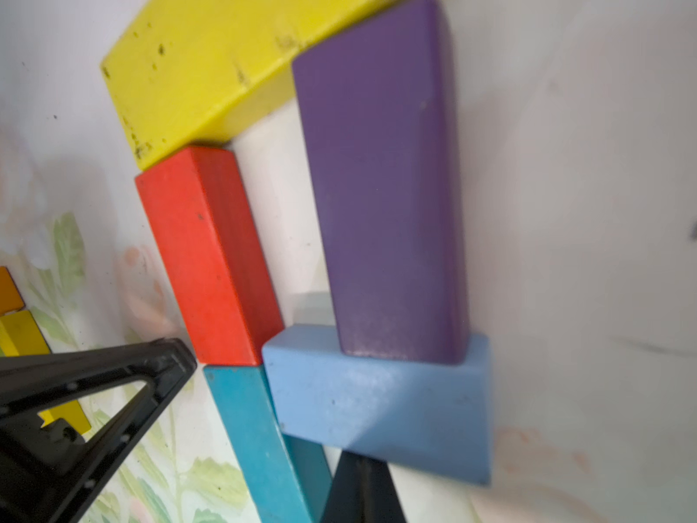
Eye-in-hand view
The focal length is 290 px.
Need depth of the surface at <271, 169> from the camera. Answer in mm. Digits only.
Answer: 85
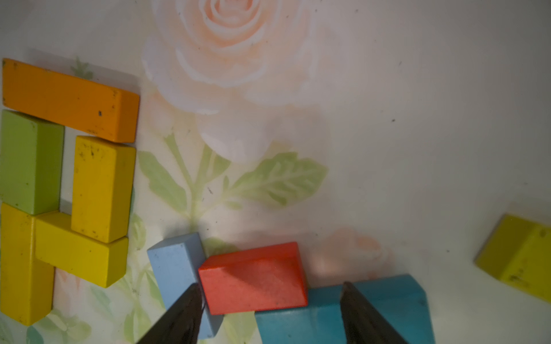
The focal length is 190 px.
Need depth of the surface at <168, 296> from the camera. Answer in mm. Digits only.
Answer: 121
